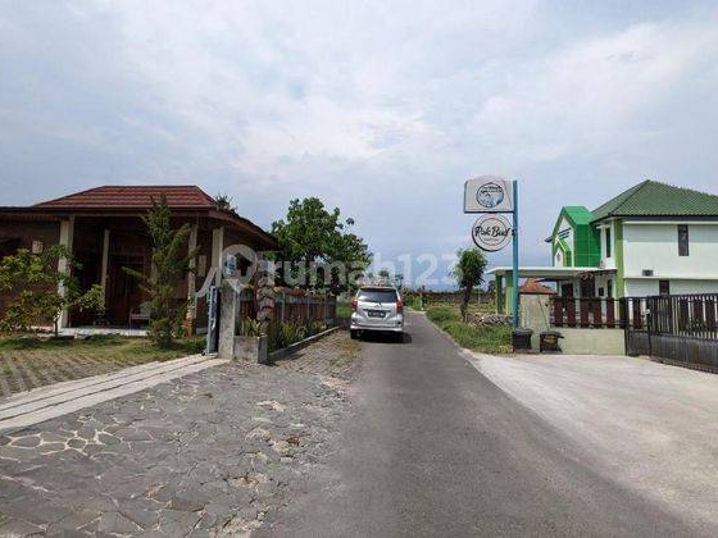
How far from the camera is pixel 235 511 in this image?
11.7 ft

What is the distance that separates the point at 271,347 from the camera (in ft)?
34.0

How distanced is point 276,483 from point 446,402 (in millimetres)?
3842

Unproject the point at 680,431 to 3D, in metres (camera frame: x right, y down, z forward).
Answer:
(4.05, 2.05, 6.13)

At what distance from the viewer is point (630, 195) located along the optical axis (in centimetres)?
2814

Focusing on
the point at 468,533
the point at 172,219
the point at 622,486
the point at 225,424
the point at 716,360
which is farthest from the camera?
the point at 172,219

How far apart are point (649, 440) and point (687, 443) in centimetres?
38

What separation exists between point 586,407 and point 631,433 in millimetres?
1382

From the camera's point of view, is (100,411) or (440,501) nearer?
(440,501)

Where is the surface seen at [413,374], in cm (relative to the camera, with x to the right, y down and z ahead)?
(111, 218, 977)

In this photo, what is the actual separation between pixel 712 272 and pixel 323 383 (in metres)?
26.1

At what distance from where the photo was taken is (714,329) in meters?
11.1

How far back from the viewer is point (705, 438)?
580 centimetres

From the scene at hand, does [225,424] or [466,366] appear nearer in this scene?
[225,424]

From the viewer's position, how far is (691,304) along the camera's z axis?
12.0 metres

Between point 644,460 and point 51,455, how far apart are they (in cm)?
566

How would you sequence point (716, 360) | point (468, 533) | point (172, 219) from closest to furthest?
point (468, 533)
point (716, 360)
point (172, 219)

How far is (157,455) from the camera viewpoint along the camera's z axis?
4.24m

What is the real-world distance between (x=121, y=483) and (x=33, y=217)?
13.1 meters

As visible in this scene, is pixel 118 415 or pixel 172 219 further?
pixel 172 219

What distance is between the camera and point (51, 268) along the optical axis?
12.4 metres

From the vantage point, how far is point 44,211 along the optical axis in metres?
13.0

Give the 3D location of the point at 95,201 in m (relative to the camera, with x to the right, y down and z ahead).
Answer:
(-8.47, -2.16, 14.82)
